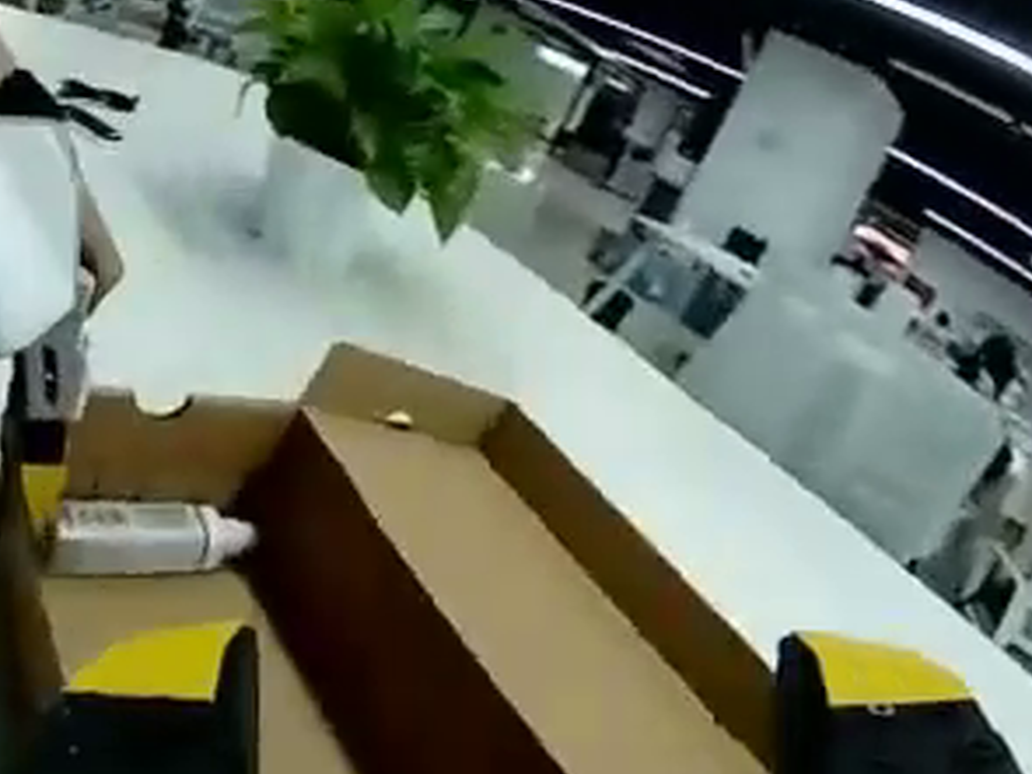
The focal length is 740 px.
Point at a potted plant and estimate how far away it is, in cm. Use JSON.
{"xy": [383, 103], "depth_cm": 73.7}
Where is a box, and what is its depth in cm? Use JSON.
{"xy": [516, 730], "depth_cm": 24.9}
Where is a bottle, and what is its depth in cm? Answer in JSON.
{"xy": [110, 537], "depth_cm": 29.9}
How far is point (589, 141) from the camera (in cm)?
540.6
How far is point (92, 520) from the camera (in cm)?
29.9
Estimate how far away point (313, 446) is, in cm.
35.5
